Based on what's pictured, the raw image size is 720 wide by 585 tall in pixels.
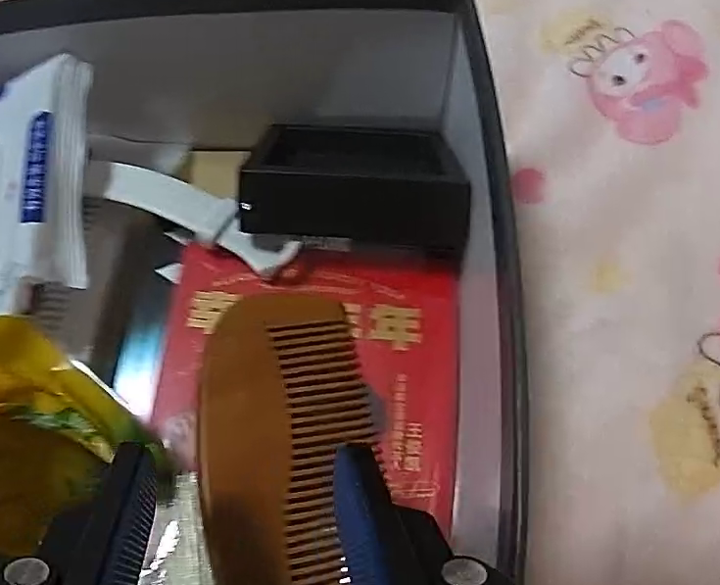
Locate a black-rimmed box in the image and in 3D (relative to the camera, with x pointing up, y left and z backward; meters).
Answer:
(492, 142), at (0.035, -0.032, -0.140)

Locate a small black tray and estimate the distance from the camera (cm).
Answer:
(355, 191), 17.4 cm

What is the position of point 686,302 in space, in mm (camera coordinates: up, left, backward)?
(-3, -119, -197)

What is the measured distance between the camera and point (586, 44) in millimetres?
269

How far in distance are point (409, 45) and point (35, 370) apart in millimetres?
155

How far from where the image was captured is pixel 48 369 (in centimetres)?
14.6

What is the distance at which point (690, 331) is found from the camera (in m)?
0.191

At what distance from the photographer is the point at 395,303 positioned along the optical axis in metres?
0.186

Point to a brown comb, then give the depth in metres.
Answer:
(301,446), 0.158 metres

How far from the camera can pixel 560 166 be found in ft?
0.777

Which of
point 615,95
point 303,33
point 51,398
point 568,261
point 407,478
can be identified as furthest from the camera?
point 615,95

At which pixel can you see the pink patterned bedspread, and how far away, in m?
(693, 122), 0.232 m

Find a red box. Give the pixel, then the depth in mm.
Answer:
(427, 302), 186 mm

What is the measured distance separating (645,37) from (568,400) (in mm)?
194

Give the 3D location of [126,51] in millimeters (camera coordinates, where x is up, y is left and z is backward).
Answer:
(87, 80, -192)

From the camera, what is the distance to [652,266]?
0.680 ft

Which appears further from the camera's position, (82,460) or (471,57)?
(471,57)

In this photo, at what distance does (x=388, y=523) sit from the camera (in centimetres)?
9.3

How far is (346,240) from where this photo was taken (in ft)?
0.629

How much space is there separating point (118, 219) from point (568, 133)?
18.5cm

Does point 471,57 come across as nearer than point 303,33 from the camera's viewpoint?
Yes

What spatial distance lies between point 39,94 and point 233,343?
0.368 ft
